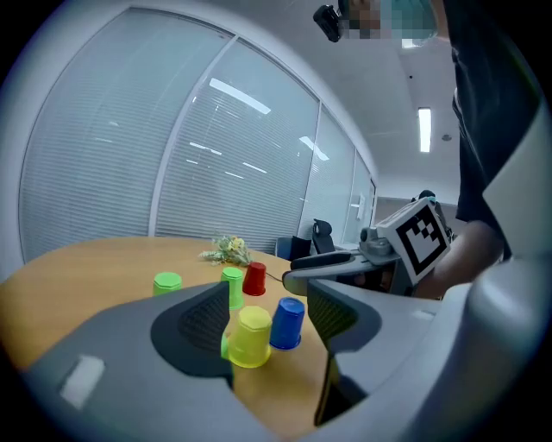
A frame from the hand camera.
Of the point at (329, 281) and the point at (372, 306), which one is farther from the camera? the point at (329, 281)
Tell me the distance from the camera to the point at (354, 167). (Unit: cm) 187.7 cm
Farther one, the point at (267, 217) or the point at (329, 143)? the point at (329, 143)
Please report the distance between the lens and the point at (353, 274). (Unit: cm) 11.1 cm
